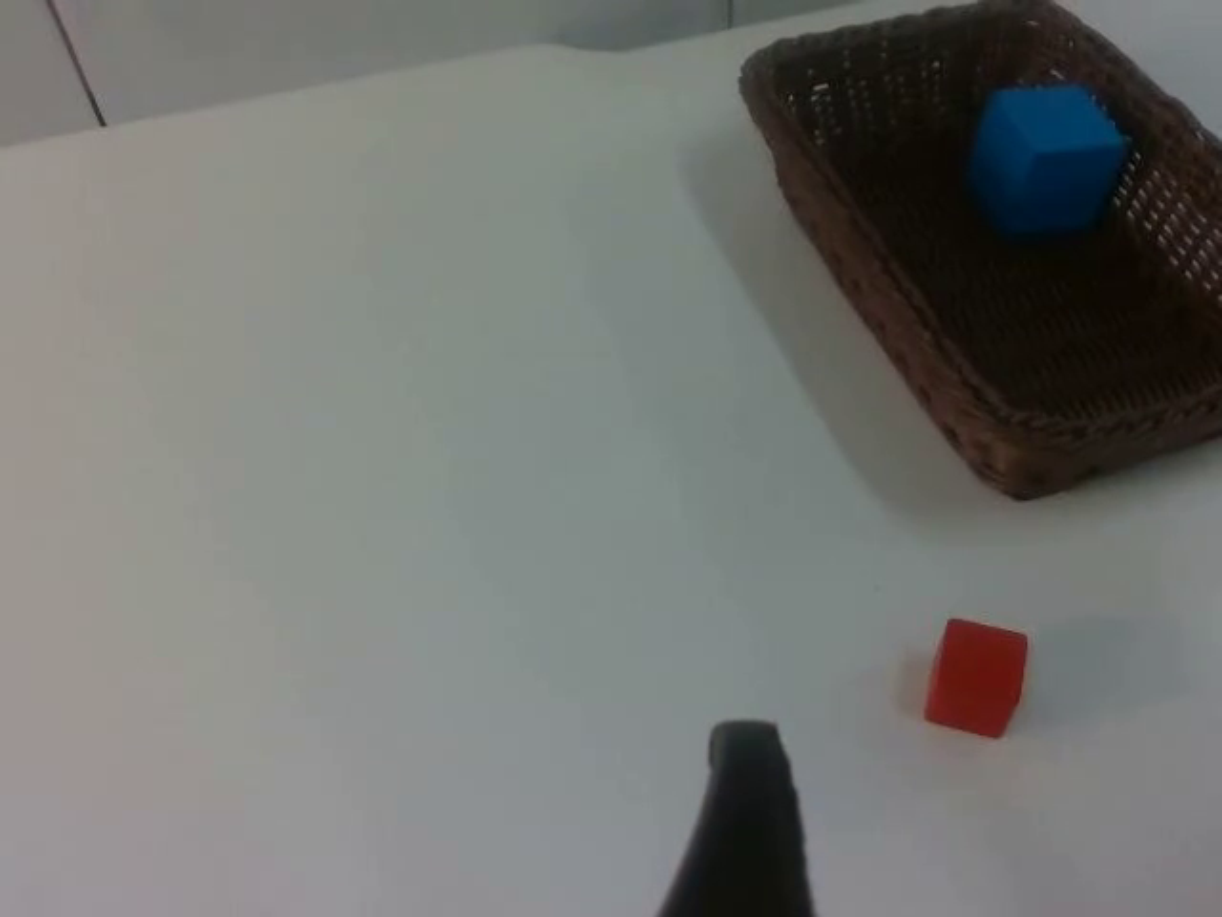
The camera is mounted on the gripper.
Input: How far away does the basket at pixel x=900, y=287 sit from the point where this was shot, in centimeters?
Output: It's about 50.6 centimeters away.
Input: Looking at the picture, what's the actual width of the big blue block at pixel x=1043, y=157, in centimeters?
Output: Around 7.5 centimeters across.
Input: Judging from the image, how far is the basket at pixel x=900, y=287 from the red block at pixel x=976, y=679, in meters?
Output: About 0.173 meters apart.
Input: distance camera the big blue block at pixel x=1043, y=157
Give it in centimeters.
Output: About 57.1 centimeters from the camera.
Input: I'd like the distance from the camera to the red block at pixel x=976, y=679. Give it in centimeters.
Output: Roughly 43.2 centimeters.
